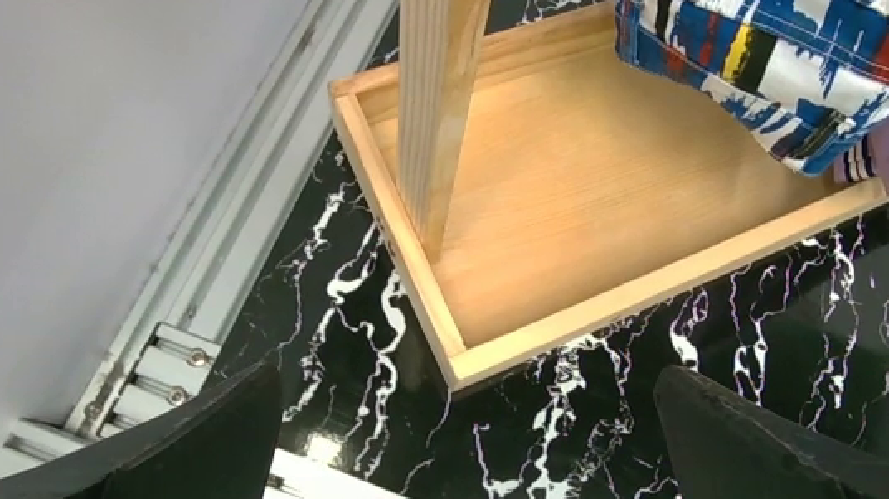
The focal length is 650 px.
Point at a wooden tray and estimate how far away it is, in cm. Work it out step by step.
Pixel: (611, 191)
Edges: (549, 18), (670, 297)
Size in pixels = √((670 − 549)² + (297 − 18)²) = 304 px
True size ≈ 23.8 cm
Depth = focal length × true size / size in pixels = 650 × 23.8 / 304 = 50.9 cm
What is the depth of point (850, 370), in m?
0.507
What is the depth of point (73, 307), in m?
0.431
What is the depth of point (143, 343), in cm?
46.4
